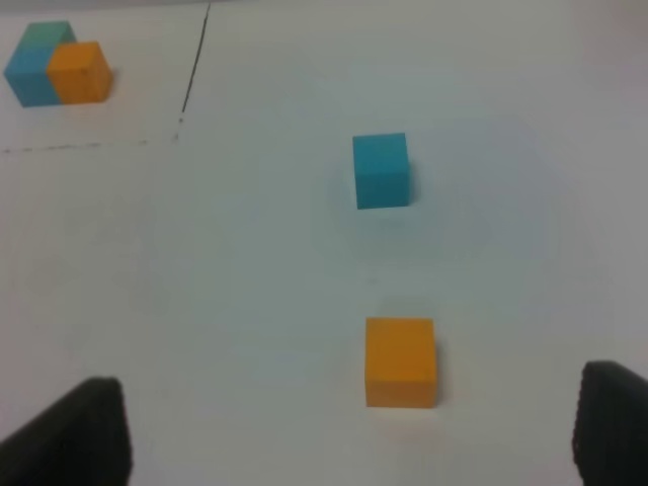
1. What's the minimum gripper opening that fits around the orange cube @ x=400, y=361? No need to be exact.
4 cm
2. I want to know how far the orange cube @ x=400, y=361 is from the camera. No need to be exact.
35 cm
